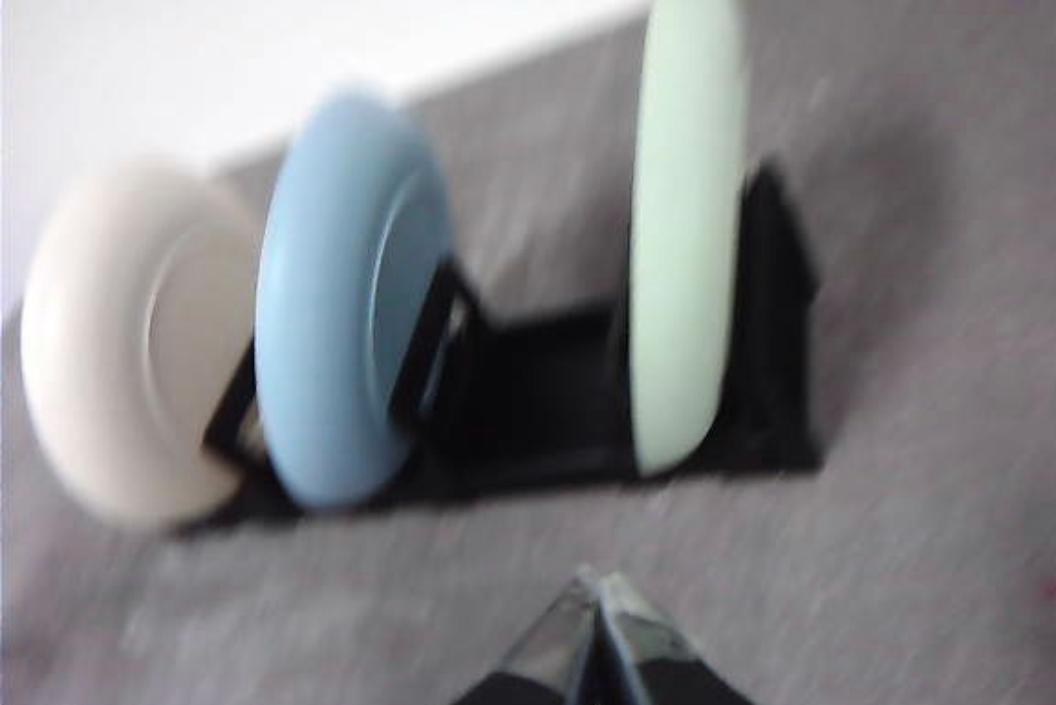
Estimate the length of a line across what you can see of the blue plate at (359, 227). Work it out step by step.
Actual size ~ 17.3 cm
Opposite edges: (304, 506), (385, 106)
Size in pixels = sqrt((385 - 304)**2 + (506 - 106)**2) = 408 px
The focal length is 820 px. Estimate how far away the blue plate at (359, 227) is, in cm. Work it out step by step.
Depth = focal length * actual size / size in pixels = 820 * 17.3 / 408 = 34.8 cm
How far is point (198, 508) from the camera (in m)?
0.474
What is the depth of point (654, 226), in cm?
23.6
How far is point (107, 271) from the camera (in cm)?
39.5
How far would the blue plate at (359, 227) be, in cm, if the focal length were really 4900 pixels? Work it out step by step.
Depth = focal length * actual size / size in pixels = 4900 * 17.3 / 408 = 207.8 cm
